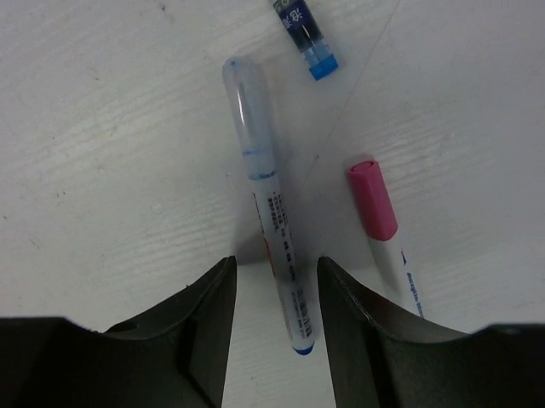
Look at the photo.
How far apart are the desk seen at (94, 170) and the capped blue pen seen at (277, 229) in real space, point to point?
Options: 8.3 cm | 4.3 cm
8.3 cm
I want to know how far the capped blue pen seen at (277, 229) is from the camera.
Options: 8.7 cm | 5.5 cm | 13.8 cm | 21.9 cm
13.8 cm
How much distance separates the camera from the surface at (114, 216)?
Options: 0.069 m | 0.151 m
0.151 m
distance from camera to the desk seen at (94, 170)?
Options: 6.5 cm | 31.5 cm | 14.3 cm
14.3 cm
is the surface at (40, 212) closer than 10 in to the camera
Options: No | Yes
Yes
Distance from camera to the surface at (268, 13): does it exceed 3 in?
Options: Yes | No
Yes
